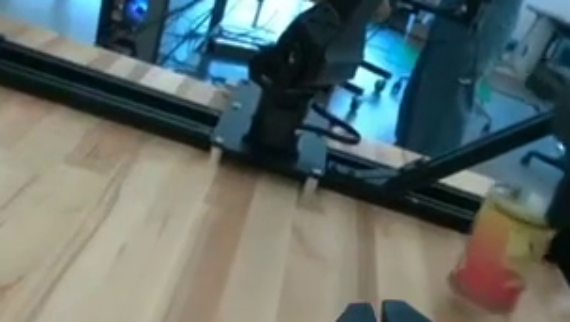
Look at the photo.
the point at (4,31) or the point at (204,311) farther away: The point at (4,31).
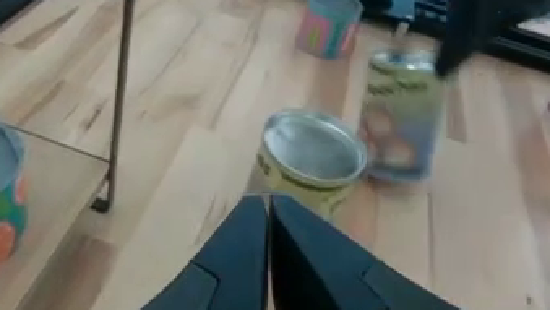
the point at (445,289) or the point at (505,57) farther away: The point at (505,57).
